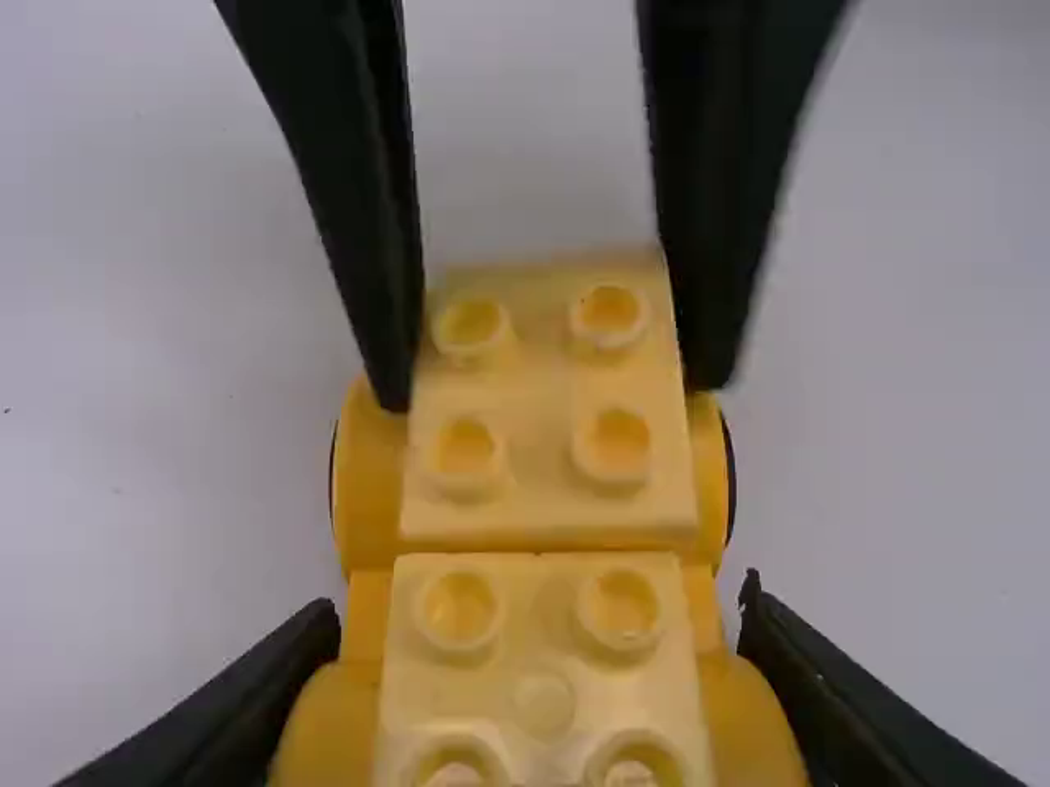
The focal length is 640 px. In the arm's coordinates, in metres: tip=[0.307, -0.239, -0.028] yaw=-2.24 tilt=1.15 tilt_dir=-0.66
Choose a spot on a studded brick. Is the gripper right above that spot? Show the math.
Studded brick: at (550, 395)
Where the gripper would land: (542, 632)
Error right in the image ≈ 0.002 m
Error up in the image ≈ 0.015 m
Image right, in the arm's axes = (cos(yaw), sin(yaw)) = (cos(-2.24), sin(-2.24)) = (-0.620, -0.784)
Image up, in the arm's axes = (-sin(yaw), cos(yaw)) = (0.784, -0.620)
Move = error right · image right + error up · image up = 0.002 · (-0.620, -0.784) + 0.015 · (0.784, -0.620) = (0.011, -0.011) m
New position = tip + move = (0.307, -0.239) + (0.011, -0.011) = (0.318, -0.250) m
Length of the move = √(0.011² + (-0.011)²) = 0.016 m
Lined up (within 0.02 m)? 0.016 < 0.02, so yes
